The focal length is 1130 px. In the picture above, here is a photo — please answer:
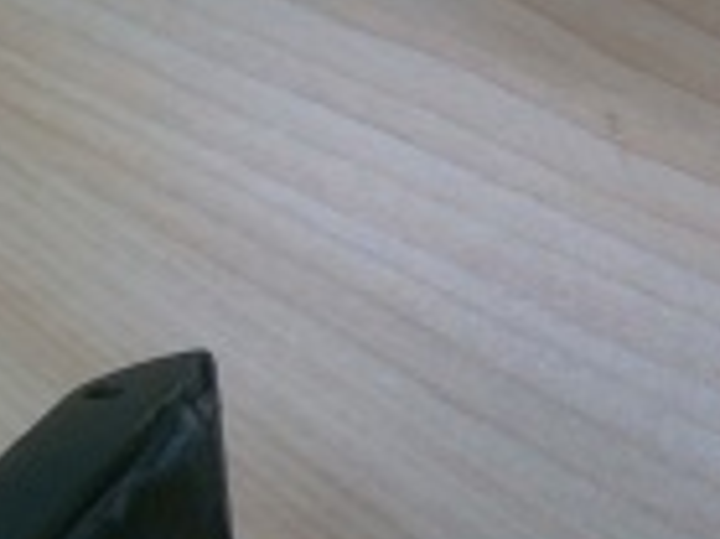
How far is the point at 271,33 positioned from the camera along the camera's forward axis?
177mm

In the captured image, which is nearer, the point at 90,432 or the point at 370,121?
the point at 90,432

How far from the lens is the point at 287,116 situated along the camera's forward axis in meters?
0.17

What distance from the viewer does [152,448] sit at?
8.3cm

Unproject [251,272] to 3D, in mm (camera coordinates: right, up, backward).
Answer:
(-13, -1, -153)

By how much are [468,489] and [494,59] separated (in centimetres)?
6.8

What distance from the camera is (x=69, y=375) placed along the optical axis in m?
0.15

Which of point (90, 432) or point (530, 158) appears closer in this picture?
point (90, 432)

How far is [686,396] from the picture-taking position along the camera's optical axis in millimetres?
132

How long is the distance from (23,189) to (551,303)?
7.6cm

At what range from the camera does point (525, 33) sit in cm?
16.9

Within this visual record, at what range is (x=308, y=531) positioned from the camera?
0.431ft

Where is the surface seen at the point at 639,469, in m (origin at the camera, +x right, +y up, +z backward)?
(0.033, -0.023, -0.128)

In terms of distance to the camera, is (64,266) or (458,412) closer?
(458,412)

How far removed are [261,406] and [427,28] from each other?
66 mm

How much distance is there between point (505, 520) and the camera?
0.418ft

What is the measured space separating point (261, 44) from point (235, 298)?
1.79 inches

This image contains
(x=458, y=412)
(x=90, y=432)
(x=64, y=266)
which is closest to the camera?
(x=90, y=432)

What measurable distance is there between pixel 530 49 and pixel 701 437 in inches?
2.64

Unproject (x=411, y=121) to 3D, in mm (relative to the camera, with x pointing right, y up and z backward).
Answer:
(8, 21, -163)

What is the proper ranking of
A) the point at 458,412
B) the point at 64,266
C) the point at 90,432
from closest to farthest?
the point at 90,432 < the point at 458,412 < the point at 64,266

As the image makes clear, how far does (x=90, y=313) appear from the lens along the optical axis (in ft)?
0.50
